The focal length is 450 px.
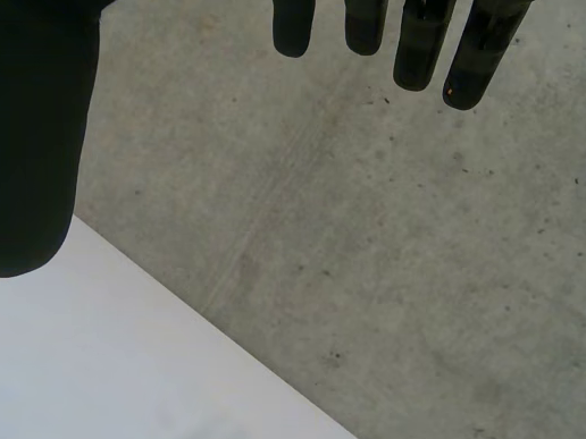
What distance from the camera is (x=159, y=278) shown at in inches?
28.87

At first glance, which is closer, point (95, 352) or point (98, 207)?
point (95, 352)

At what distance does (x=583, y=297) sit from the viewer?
568mm

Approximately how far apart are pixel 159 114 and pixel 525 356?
2.155 ft

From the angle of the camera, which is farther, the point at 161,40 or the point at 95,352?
the point at 161,40

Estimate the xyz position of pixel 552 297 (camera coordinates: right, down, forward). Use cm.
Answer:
(32.9, 9.9, 57.7)

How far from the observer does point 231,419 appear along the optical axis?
50.9 cm

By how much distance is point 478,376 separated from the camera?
59.7cm

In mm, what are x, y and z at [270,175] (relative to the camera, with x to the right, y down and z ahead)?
(-34, -69, 692)

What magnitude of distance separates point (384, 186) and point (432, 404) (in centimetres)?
30.3

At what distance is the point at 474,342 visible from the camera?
60.0 cm

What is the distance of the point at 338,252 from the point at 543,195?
0.910 ft

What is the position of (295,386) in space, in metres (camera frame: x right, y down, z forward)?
(0.004, 0.244, 0.661)

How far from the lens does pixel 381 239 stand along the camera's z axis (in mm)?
641

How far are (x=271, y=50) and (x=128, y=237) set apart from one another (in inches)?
15.43

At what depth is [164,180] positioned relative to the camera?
2.439 ft

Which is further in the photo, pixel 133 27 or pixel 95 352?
pixel 133 27

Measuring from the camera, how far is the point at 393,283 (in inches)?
24.90

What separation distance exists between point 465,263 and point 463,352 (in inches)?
4.61

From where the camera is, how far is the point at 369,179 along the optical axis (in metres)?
0.649

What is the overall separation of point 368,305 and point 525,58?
396 millimetres
